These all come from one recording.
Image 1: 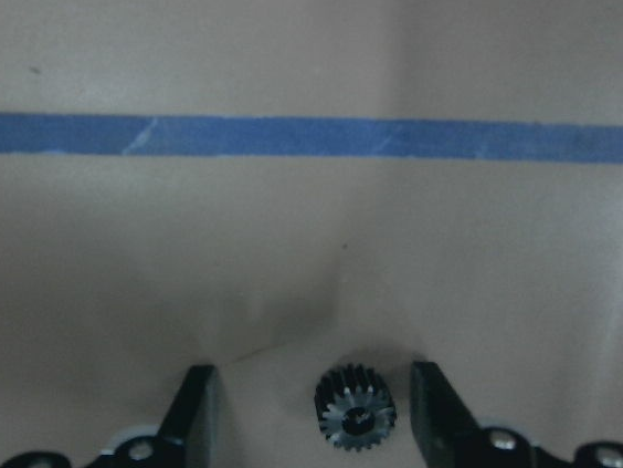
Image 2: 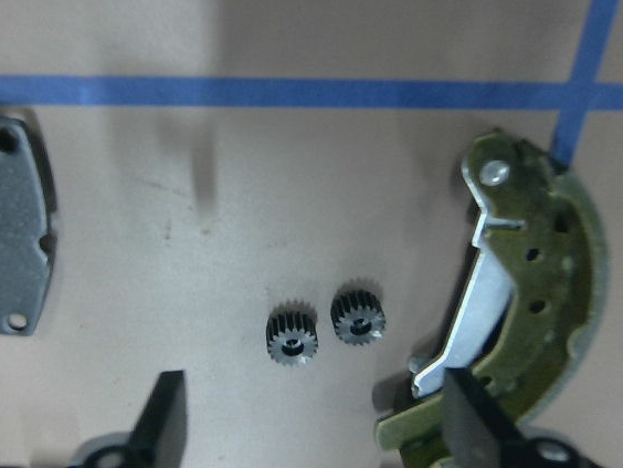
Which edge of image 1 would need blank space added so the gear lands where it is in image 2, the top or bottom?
bottom

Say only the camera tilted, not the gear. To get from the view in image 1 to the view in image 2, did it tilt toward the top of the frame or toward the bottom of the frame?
toward the bottom of the frame

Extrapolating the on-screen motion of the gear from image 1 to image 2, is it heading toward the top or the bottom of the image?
the top

